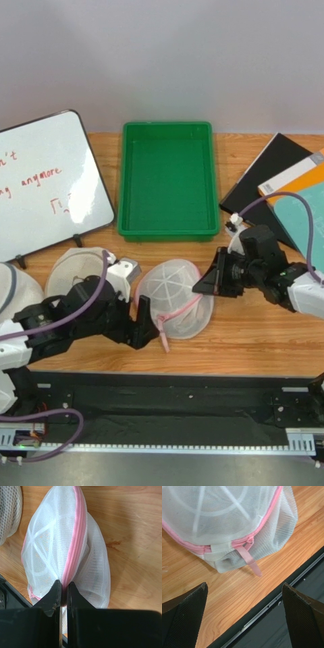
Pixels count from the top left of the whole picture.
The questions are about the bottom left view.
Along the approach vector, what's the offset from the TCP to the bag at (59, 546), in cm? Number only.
1.6

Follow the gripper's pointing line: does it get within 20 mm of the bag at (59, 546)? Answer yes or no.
no

